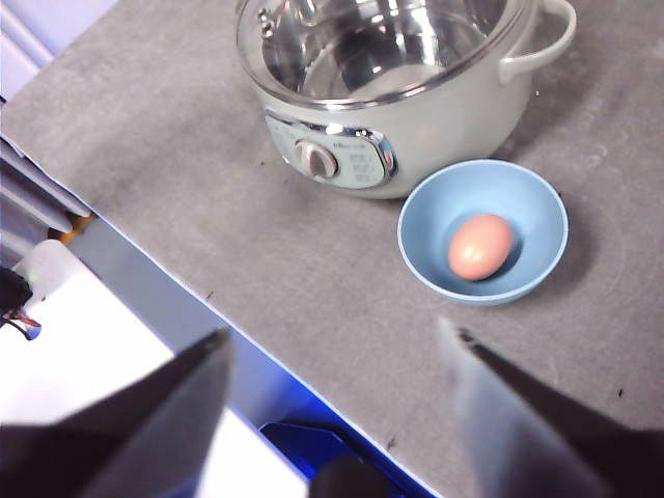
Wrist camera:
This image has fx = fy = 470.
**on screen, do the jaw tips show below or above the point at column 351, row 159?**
below

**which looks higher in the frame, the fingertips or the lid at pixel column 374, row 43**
the lid at pixel column 374, row 43

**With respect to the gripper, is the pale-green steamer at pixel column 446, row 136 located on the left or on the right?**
right

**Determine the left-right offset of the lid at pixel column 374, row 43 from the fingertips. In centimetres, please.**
right: 3.7 centimetres

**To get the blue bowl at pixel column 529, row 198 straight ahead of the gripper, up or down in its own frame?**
down

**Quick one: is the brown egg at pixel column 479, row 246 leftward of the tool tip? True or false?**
false

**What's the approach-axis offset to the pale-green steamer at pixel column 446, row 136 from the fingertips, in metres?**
0.252 metres

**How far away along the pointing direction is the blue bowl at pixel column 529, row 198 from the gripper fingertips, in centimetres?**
24.0 centimetres

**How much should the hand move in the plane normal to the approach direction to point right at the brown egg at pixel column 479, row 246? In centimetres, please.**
right: 10.7 centimetres; down: 5.6 centimetres

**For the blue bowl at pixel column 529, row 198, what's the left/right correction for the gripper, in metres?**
right: 0.149 metres

